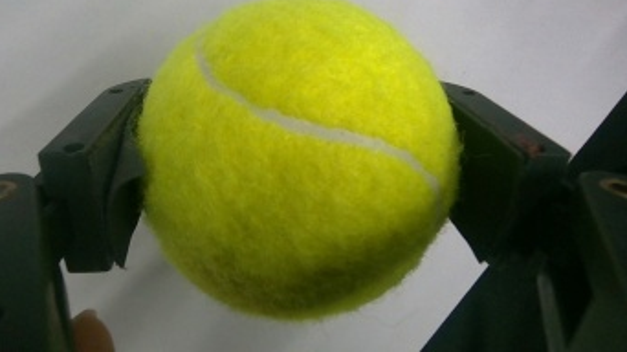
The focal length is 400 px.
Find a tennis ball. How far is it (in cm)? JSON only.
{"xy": [297, 142], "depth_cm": 5.5}
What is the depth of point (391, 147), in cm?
5.7
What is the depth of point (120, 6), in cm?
13.7
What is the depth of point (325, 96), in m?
0.057
